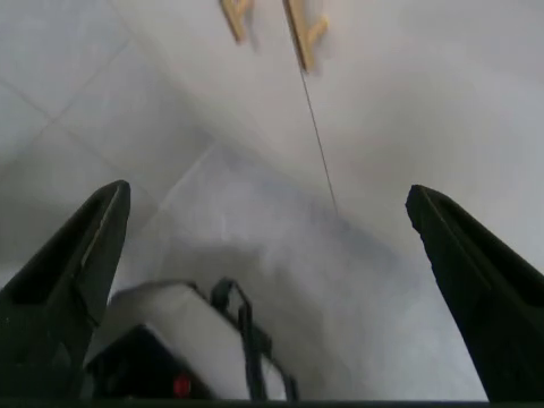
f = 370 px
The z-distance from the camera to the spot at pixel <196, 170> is 99.4 cm.
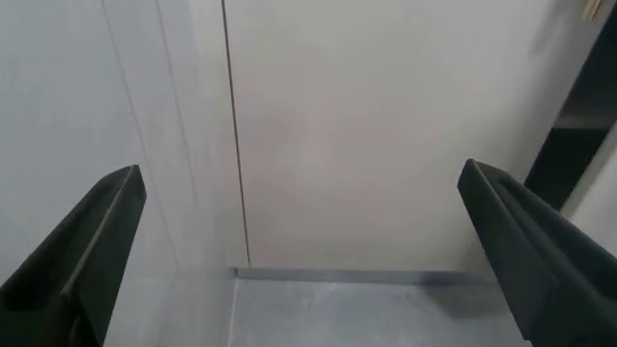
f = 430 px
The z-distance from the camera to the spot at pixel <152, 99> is 33.4 cm.
